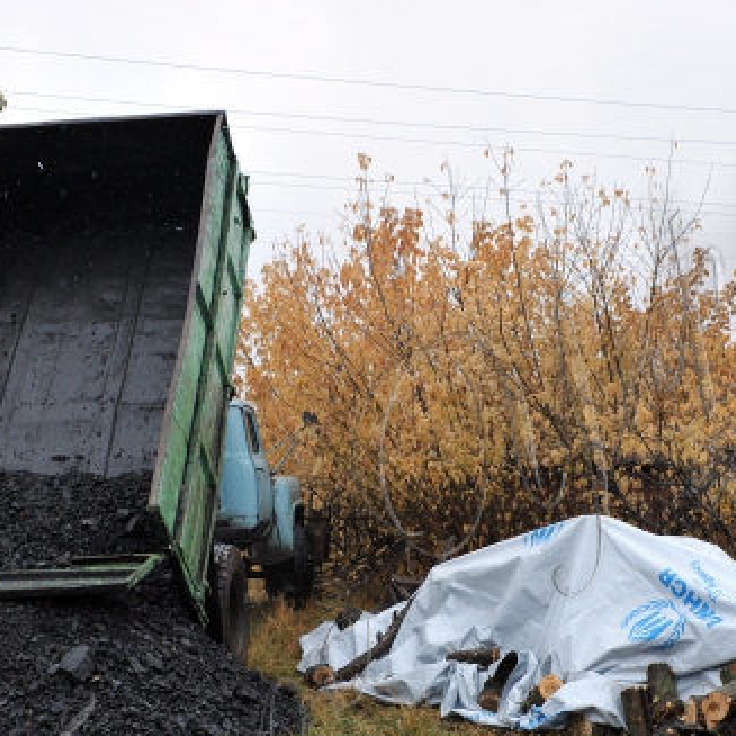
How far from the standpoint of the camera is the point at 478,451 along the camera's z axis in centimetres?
993

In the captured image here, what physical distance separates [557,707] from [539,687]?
267mm

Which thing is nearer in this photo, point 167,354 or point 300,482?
point 167,354

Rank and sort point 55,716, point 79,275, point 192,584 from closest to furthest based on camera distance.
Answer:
1. point 55,716
2. point 192,584
3. point 79,275

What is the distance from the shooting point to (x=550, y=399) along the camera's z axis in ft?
32.1

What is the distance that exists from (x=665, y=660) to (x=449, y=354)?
3.96 metres

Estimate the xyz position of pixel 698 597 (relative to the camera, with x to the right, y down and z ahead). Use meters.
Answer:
(1.85, 1.28, 6.93)

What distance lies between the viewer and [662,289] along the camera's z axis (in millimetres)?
9759

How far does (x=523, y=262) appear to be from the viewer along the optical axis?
10.4 meters

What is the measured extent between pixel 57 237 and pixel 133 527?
2426 mm

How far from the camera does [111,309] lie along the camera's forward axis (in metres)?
8.05

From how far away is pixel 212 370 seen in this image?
25.3 feet

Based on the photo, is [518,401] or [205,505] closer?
[205,505]

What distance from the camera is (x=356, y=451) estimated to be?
11683mm

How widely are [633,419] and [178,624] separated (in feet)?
13.5

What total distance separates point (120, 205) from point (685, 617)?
14.4 ft

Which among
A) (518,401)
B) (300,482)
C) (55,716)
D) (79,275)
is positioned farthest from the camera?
(300,482)

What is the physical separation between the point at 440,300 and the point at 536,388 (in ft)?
5.82

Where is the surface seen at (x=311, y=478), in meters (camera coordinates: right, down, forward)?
(-0.55, 1.09, 12.51)

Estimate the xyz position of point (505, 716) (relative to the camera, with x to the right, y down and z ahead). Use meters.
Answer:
(0.79, 2.01, 7.16)

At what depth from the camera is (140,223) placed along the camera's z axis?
836 centimetres

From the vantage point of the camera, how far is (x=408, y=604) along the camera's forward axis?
338 inches

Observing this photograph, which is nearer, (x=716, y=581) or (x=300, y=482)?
(x=716, y=581)
